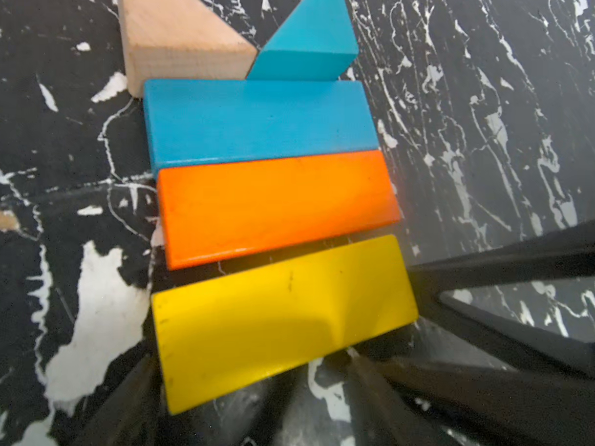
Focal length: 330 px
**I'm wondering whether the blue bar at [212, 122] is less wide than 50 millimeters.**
yes

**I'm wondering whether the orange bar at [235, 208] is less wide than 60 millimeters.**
yes

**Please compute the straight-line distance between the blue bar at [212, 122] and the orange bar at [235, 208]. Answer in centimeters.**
about 2.8 centimeters

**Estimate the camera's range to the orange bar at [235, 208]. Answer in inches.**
about 4.2 inches

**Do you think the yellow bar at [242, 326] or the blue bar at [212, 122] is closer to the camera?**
the yellow bar

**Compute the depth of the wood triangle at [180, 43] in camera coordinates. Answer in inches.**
about 3.9 inches

